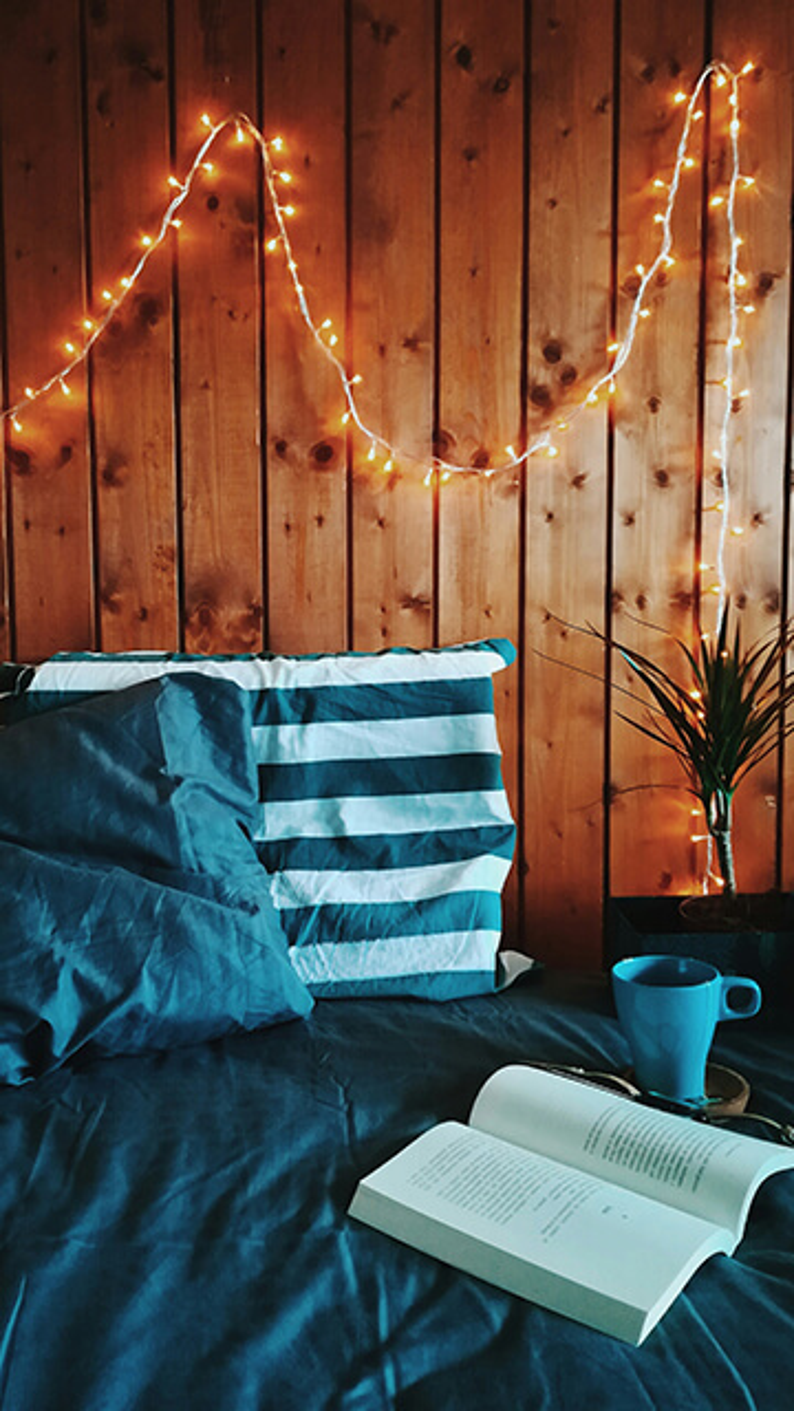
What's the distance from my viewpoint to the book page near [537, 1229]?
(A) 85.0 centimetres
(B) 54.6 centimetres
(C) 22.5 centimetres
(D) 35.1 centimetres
A

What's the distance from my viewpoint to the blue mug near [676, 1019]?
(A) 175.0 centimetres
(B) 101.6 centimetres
B

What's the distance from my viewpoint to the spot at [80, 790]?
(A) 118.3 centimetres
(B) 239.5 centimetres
A

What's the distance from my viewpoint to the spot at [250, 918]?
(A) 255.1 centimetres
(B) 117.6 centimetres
B

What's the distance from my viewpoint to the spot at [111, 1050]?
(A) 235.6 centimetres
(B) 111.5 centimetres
B

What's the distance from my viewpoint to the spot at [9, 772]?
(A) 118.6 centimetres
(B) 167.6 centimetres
A

